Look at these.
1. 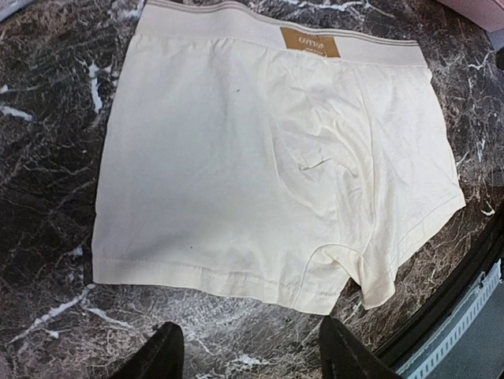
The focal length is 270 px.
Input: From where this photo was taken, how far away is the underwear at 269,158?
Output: 189 millimeters
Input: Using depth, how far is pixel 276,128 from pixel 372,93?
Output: 108 millimeters
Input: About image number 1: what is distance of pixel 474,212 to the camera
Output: 279 millimeters
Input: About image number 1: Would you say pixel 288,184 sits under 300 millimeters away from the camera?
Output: yes
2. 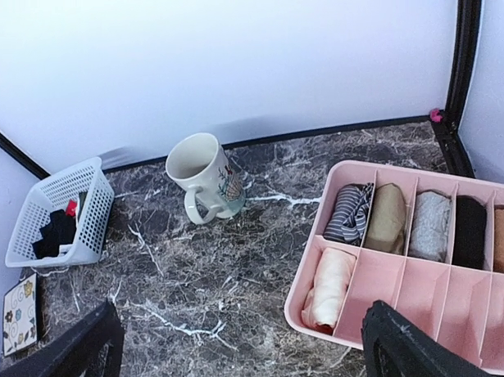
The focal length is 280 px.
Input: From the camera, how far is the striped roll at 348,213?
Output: 365 millimeters
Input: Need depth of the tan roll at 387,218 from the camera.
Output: 348 millimeters
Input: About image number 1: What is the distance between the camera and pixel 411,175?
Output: 232 millimeters
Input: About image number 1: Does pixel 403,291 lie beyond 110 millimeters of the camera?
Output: yes
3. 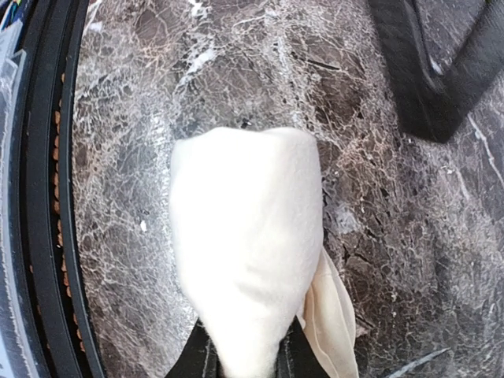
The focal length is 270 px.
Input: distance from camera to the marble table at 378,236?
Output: 110 millimeters
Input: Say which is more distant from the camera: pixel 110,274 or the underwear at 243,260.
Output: pixel 110,274
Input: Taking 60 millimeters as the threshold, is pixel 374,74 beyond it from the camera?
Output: yes
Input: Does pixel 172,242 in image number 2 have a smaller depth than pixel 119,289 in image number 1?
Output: no
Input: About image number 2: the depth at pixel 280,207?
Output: 477 millimeters
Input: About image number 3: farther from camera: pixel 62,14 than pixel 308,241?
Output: yes
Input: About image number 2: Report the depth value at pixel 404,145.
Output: 455 millimeters
